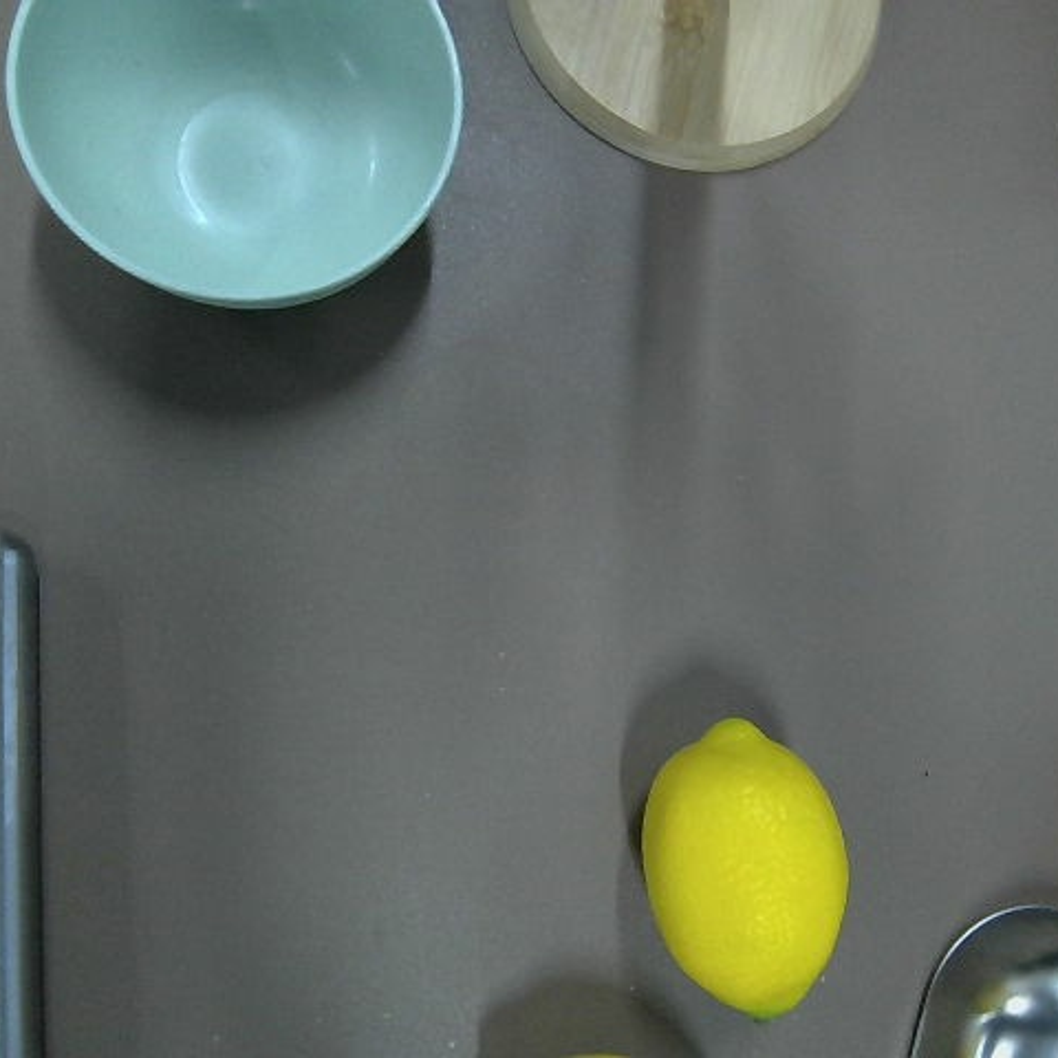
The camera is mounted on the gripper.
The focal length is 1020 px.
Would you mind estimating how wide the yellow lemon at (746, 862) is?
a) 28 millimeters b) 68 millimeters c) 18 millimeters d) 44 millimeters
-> b)
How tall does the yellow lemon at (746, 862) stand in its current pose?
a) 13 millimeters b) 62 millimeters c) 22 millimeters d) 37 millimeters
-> b)
